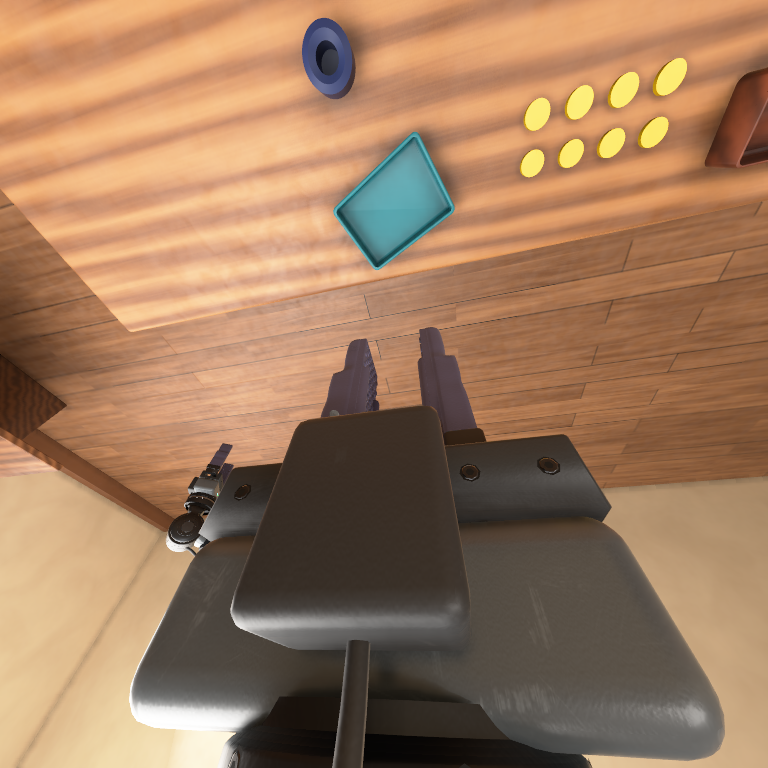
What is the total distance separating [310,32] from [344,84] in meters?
0.050

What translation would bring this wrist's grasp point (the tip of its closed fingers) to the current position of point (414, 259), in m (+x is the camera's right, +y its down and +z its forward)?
(0.045, -0.198, 0.314)

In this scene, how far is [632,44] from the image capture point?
1.034 feet

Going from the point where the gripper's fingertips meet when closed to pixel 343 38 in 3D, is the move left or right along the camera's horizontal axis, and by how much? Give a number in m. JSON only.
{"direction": "left", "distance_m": 0.051}

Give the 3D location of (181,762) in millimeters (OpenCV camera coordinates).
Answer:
(-1235, 2309, 1664)

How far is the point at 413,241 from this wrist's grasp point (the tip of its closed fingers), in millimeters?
343

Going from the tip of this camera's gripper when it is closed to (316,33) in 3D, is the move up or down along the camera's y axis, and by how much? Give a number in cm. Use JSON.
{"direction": "up", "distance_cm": 35.9}

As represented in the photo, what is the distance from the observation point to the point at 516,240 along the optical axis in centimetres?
44.8

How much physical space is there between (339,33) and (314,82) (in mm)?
48

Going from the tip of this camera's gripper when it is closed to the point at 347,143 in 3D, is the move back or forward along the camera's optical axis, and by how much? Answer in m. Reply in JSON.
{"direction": "forward", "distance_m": 0.221}

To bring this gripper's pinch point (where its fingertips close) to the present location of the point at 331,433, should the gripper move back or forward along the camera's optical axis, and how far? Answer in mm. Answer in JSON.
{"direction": "back", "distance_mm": 102}

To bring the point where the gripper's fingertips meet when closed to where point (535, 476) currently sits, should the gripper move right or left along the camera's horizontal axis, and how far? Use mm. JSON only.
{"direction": "right", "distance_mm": 27}

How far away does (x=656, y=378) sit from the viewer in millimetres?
1578

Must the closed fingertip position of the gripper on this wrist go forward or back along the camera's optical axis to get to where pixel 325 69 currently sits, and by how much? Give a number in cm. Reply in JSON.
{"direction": "forward", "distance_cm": 17.6}

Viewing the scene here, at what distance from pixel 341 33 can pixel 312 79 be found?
50mm

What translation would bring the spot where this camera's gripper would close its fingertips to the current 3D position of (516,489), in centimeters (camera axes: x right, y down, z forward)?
(2.2, 4.1, -9.7)

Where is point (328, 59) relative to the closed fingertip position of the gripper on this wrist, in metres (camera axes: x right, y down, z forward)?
(-0.074, -0.372, 0.170)

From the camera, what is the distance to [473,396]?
1.710m

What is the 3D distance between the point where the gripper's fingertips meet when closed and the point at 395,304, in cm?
124.2

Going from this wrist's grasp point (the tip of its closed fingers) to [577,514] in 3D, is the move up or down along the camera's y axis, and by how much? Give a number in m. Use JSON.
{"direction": "down", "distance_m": 0.044}
